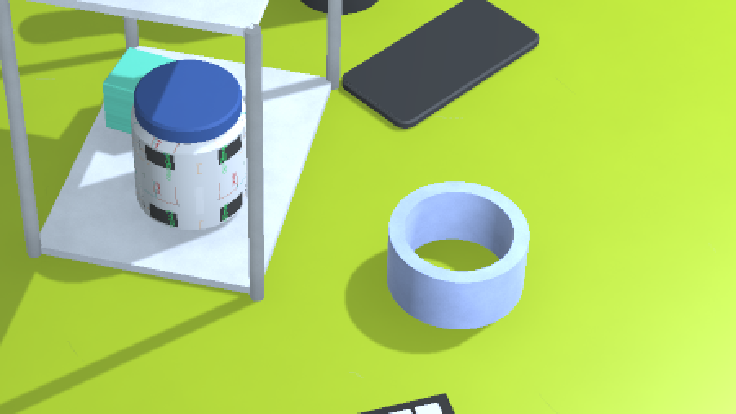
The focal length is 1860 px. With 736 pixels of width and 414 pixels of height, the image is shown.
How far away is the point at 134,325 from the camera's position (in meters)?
1.288

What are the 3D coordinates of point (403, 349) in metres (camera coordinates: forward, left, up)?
(1.280, -0.024, -0.097)

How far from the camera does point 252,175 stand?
121.9 centimetres

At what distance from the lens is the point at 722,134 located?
1.442m

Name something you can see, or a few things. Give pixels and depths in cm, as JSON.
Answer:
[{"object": "phone", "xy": [439, 61], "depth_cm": 148.0}, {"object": "jar", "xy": [190, 144], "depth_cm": 128.2}]

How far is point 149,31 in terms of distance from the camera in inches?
59.38

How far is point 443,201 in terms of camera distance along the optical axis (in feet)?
4.351

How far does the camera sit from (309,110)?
1.437 meters

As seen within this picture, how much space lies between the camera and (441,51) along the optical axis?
148.9 centimetres

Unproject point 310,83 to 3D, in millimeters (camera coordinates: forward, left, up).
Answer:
(1459, 45, 96)

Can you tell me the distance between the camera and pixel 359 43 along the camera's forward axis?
1.506 meters
